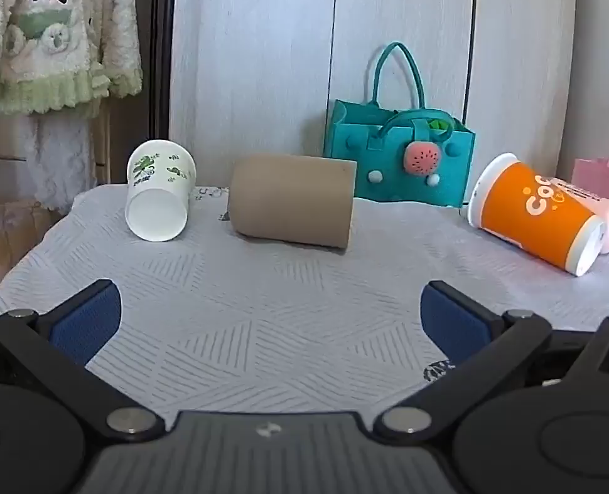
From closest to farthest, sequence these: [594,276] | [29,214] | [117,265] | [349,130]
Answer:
[117,265] → [594,276] → [349,130] → [29,214]

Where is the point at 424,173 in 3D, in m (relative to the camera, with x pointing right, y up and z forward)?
(0.231, 0.136, 0.876)

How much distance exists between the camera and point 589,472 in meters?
0.048

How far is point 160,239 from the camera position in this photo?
0.384 metres

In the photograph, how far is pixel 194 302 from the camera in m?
0.306

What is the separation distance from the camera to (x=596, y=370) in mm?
70

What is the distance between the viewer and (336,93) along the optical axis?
1.001 m

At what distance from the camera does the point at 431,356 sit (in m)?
0.276

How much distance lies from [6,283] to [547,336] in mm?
313

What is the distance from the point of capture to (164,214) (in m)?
0.373

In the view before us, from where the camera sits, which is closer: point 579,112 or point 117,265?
point 117,265

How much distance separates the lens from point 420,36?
977 millimetres

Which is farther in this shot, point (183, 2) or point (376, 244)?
point (183, 2)

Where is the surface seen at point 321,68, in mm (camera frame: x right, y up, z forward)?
(40, 389, 971)

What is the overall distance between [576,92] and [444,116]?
54.4 centimetres

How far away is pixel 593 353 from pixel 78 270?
324 millimetres

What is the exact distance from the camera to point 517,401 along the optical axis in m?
0.065

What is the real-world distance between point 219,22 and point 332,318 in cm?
80.4

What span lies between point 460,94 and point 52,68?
2.945 feet

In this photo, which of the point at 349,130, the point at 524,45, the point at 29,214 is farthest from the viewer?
the point at 524,45

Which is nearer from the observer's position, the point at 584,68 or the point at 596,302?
the point at 596,302

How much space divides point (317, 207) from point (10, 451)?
340mm

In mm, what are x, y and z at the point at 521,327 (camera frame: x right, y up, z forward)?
(45, -18, 90)
